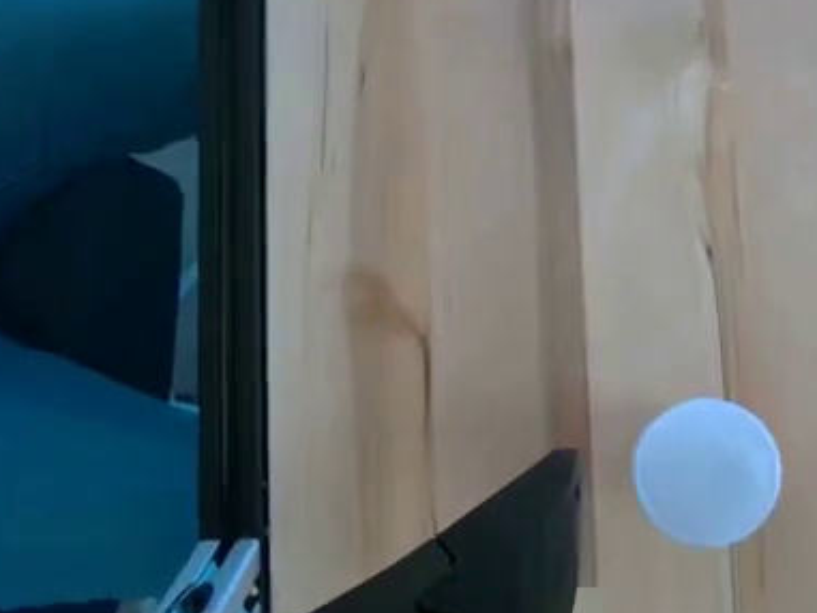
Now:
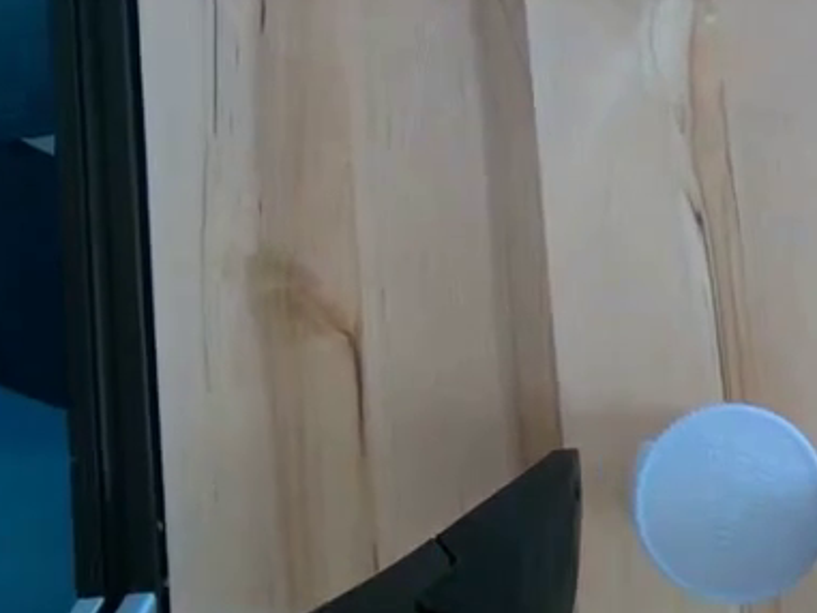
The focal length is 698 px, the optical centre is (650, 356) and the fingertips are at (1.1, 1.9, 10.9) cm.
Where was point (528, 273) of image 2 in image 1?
[567, 288]
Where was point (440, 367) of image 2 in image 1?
[492, 364]
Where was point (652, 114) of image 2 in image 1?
[675, 163]
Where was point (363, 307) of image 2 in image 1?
[432, 314]
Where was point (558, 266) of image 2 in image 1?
[592, 284]
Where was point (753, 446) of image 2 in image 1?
[725, 432]
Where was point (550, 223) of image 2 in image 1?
[586, 249]
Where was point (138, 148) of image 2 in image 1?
[260, 188]
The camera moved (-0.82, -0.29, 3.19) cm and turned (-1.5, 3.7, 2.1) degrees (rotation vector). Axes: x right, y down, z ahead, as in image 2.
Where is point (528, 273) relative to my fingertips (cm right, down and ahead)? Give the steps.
In image 1: (567, 288)
Lens distortion: small
With the camera's turn undone = (567, 288) rotated by (1.5, -3.7, -2.1) degrees = (518, 273)
Shift in x = 518 − 528 = -10 px
Pixels from centre = 518 − 650 = -132 px
Depth = (focal length × move right − pixels from centre × move ahead) ÷ shift = (698 × (-0.82) − (-132) × 3.19) ÷ (-10) = (-572.36 − (-421.08)) ÷ (-10) = -151.28 ÷ (-10) = 15.1 cm
Right of the camera = (x − centre x) × depth ÷ focal length = (528 − 650) × 15.1 ÷ 698 = -2.6 cm
Down from the camera = (y − centre y) × depth ÷ focal length = (273 − 356) × 15.1 ÷ 698 = -1.8 cm
From the fingertips = (right, down, depth) − fingertips = (-2.6, -1.8, 15.1) − (1.1, 1.9, 10.9) = (-3.7, -3.7, 4.2) cm
Would the fingertips close on that exact spot? no
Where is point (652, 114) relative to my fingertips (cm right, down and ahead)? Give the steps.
In image 1: (675, 163)
Lens distortion: small
With the camera's turn undone = (675, 163) rotated by (1.5, -3.7, -2.1) degrees = (622, 143)
Shift in x = 622 − 652 = -30 px
Pixels from centre = 622 − 650 = -28 px
Depth = (focal length × move right − pixels from centre × move ahead) ÷ shift = (698 × (-0.82) − (-28) × 3.19) ÷ (-30) = (-572.36 − (-89.32)) ÷ (-30) = -483.04 ÷ (-30) = 16.1 cm
Right of the camera = (x − centre x) × depth ÷ focal length = (652 − 650) × 16.1 ÷ 698 = 0.0 cm
Down from the camera = (y − centre y) × depth ÷ focal length = (114 − 356) × 16.1 ÷ 698 = -5.6 cm
From the fingertips = (right, down, depth) − fingertips = (0.0, -5.6, 16.1) − (1.1, 1.9, 10.9) = (-1.1, -7.5, 5.2) cm
Would the fingertips close on that exact spot? no
